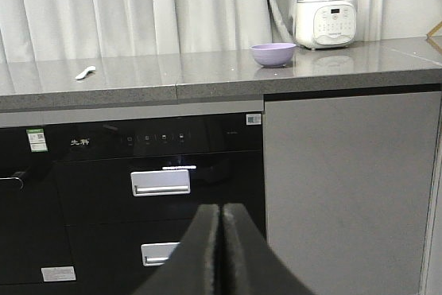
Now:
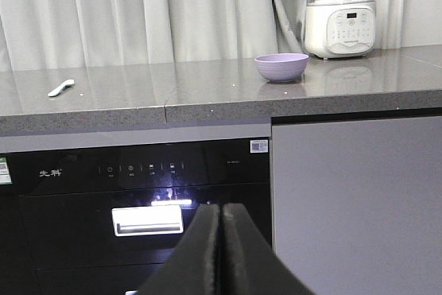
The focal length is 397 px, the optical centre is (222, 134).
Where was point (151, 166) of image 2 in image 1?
[164, 136]
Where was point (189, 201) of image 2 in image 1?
[195, 166]
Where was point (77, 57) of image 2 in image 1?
[93, 49]
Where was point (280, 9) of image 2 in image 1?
[274, 5]
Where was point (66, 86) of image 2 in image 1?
[89, 71]
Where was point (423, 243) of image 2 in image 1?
[392, 202]
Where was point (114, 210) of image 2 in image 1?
[132, 173]
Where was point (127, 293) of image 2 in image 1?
[144, 246]
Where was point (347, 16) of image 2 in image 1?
[331, 11]
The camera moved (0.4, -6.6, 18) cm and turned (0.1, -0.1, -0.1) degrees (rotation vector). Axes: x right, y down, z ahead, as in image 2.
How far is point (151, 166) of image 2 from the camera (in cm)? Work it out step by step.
In image 1: (164, 136)
Lens distortion: small
With the camera's turn undone = (164, 136) rotated by (-0.1, 0.1, 0.1) degrees = (165, 137)
Shift in y = 137 - 166 = -29 px
Pixels from centre = 137 - 134 = 3 px
Depth = (focal length × move down - pixels from centre × move ahead) / shift = (397 × (-6.6) - 3 × 18) / (-29) = (-2620.2 - 54) / (-29) = -2674.2 / (-29) = 92.2 cm
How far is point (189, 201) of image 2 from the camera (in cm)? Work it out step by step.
In image 1: (195, 166)
Lens distortion: small
With the camera's turn undone = (195, 166) rotated by (-0.1, 0.1, 0.1) degrees = (196, 167)
Shift in y = 167 - 201 = -34 px
Pixels from centre = 167 - 134 = 33 px
Depth = (focal length × move down - pixels from centre × move ahead) / shift = (397 × (-6.6) - 33 × 18) / (-34) = (-2620.2 - 594) / (-34) = -3214.2 / (-34) = 94.5 cm
